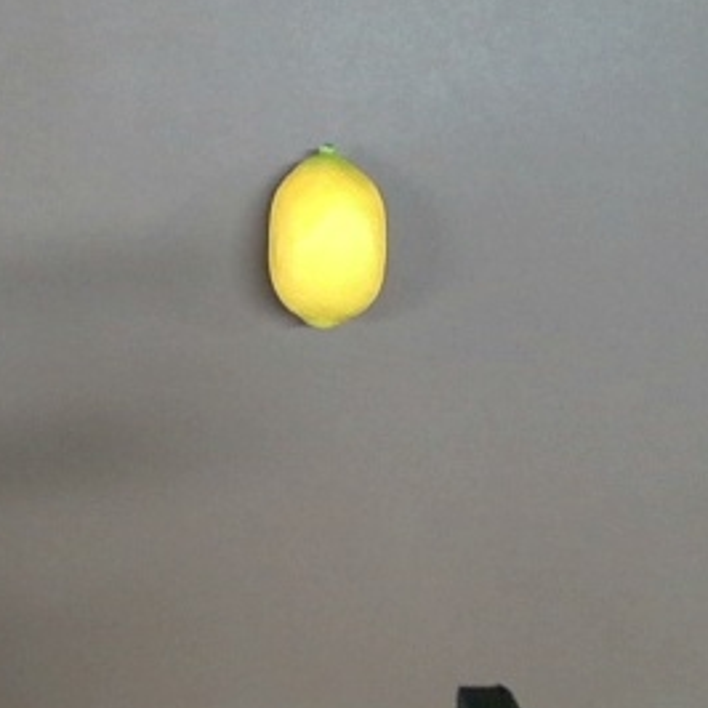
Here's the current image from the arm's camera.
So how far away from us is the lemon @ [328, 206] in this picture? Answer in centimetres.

approximately 49.4 centimetres

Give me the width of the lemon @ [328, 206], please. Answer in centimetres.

approximately 5.5 centimetres

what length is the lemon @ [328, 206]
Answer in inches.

approximately 3.6 inches

